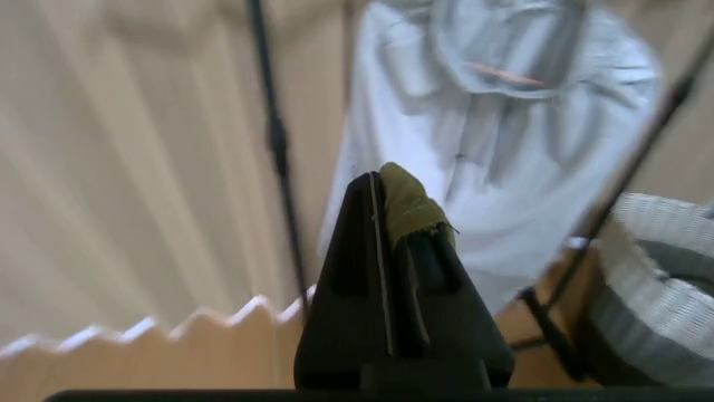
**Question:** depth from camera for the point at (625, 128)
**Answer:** Approximately 454 millimetres.

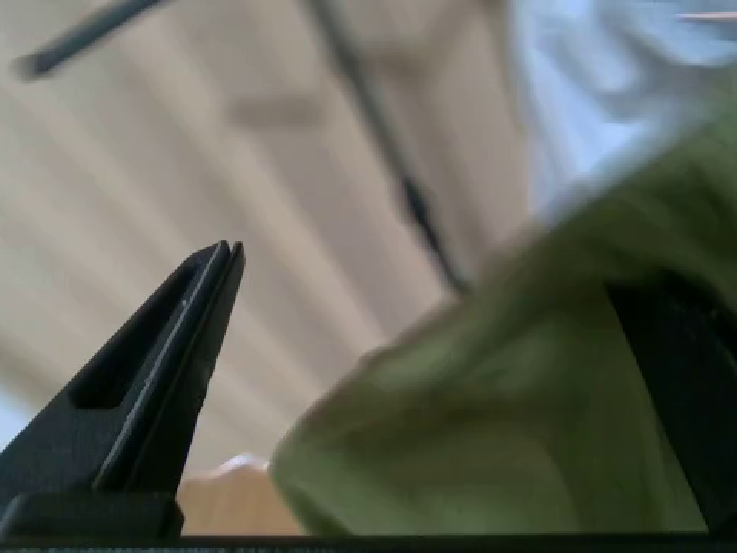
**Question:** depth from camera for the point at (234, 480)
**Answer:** Approximately 1635 millimetres.

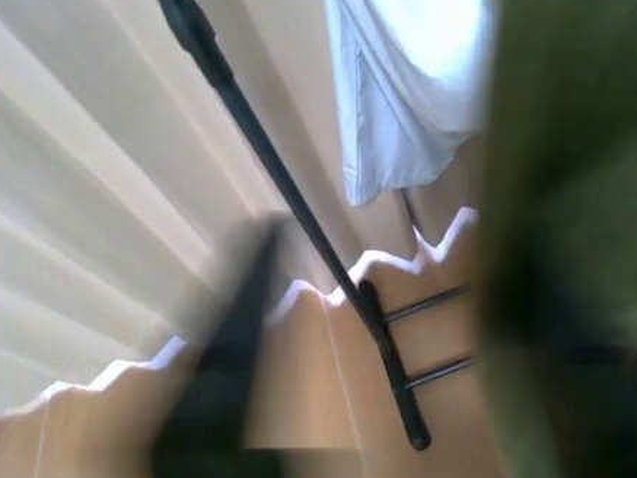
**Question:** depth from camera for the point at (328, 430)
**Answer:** Approximately 1091 millimetres.

